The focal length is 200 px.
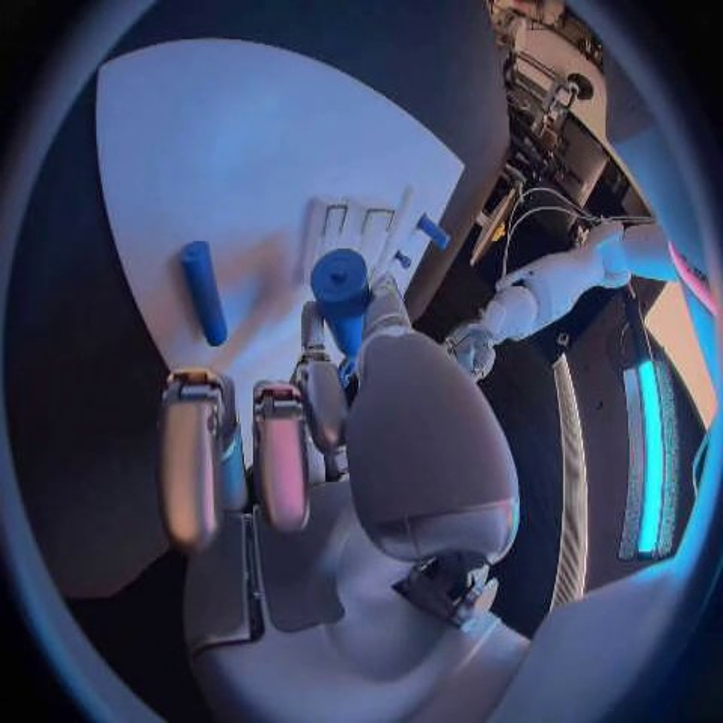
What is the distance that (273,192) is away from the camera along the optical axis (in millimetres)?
93

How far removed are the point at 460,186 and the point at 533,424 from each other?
1863 millimetres

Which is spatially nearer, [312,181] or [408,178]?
[312,181]

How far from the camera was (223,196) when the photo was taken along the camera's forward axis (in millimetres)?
73

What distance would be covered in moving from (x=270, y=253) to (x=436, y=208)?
262mm

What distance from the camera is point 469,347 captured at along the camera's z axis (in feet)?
1.29

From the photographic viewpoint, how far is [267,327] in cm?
15.7

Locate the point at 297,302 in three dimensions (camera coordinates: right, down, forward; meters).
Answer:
(-0.052, -0.040, 0.169)

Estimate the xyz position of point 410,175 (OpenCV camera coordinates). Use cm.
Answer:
(5.4, -15.1, 17.1)

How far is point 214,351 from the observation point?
0.402ft

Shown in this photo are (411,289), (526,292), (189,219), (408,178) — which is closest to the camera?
(189,219)

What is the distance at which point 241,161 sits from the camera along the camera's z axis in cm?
7.0

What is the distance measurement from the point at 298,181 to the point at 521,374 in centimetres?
224.1

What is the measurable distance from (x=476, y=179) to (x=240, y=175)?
0.47 metres

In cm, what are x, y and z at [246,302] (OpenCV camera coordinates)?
(-7.6, -3.2, 12.4)

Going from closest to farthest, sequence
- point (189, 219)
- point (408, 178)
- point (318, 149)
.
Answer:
1. point (189, 219)
2. point (318, 149)
3. point (408, 178)

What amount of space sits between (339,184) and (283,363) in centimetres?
15.0

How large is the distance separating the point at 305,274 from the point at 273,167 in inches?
2.99

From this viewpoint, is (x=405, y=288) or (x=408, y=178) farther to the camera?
(x=405, y=288)

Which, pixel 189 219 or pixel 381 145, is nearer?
pixel 189 219

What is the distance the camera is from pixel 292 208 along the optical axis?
11.0 centimetres

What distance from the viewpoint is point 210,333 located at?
9.7cm

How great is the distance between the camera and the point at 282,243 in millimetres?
120
